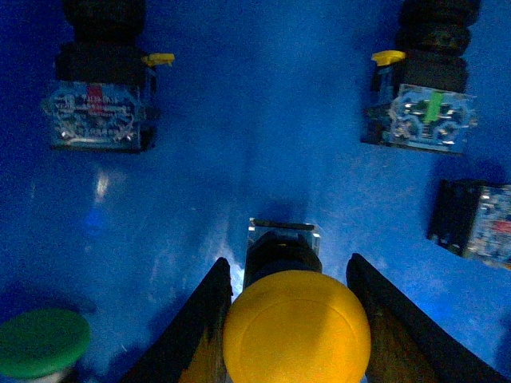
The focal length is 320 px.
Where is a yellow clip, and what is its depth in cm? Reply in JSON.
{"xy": [386, 57], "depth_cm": 12.6}
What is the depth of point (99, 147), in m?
0.116
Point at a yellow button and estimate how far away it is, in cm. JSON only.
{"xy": [297, 327], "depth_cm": 7.5}
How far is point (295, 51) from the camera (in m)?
0.146
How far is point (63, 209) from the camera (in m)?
0.148
